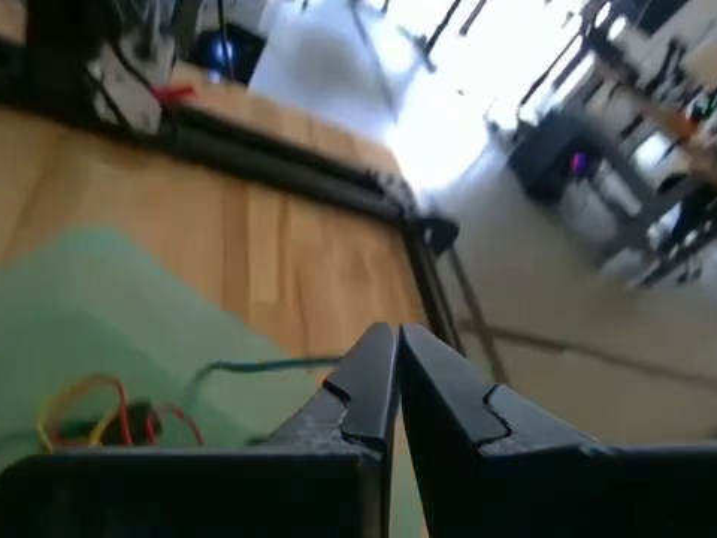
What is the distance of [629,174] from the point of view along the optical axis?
308.7cm

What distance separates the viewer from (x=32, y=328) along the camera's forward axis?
291 millimetres

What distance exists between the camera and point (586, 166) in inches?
130.79

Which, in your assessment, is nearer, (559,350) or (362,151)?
(362,151)

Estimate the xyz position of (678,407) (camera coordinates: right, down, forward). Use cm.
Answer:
(163.7, 70.5, 245.3)

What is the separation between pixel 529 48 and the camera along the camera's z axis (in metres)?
4.245

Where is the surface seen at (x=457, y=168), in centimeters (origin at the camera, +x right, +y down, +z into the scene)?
(64.1, -65.1, 313.3)

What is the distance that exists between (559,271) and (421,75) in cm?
210.2

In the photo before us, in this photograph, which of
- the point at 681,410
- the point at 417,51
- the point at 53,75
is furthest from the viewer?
the point at 417,51

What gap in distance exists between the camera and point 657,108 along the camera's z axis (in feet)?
10.341

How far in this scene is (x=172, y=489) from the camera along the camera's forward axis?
0.111 ft

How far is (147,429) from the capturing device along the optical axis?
0.872 ft

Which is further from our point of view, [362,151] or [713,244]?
[713,244]

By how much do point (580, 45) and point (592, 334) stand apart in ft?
8.090

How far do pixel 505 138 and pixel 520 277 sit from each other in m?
1.783

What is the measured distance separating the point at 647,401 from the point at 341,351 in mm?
2470

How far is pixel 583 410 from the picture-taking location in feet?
6.668

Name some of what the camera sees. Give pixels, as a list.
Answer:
- thin teal rubber band (260, 365)
